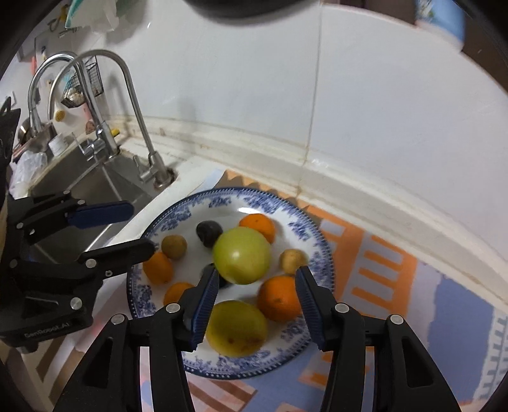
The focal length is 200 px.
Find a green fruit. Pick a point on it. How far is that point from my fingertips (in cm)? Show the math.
Where the fingertips would meet: pixel (258, 271), depth: about 12.9 cm
Green fruit: pixel (242, 256), depth: about 14.9 cm
Forward = object depth - fingertip depth = 14.9 - 12.9 = 2.0 cm
Right of the fingertips: about -1.2 cm
Down from the fingertips: about -0.6 cm
Distance = sqrt(forward^2 + right^2 + down^2) = sqrt(2.0^2 + (-1.2)^2 + (-0.6)^2) = 2.4 cm
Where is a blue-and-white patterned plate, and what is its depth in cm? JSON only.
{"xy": [224, 206], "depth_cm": 24.3}
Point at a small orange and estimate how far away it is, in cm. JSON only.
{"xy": [277, 299], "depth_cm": 14.4}
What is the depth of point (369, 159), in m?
0.20
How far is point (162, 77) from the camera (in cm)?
25.9
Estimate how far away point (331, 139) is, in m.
0.21
